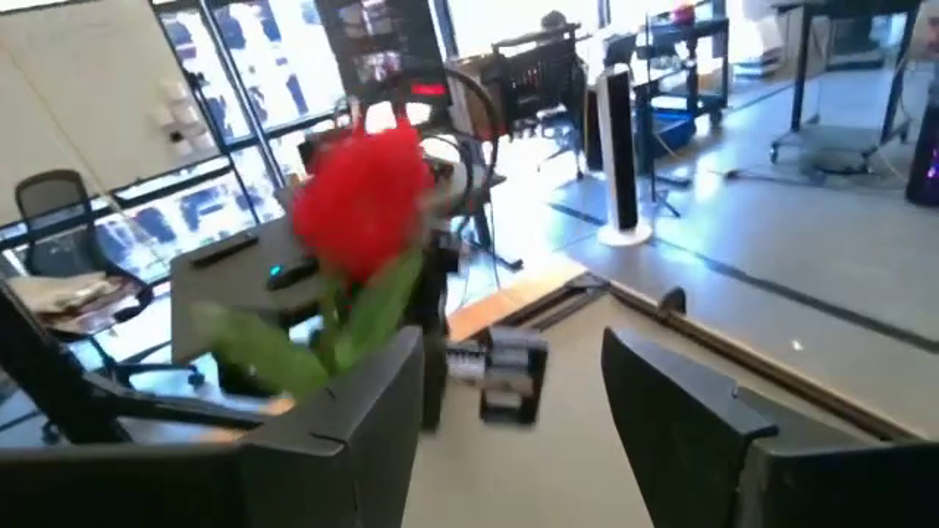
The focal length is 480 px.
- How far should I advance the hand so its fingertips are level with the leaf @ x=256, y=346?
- Roughly 12.2 centimetres.
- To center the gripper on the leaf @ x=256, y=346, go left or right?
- Pretty sure it's left.
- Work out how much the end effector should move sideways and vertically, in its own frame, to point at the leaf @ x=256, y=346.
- It's 12.8 centimetres to the left and 7.2 centimetres down.
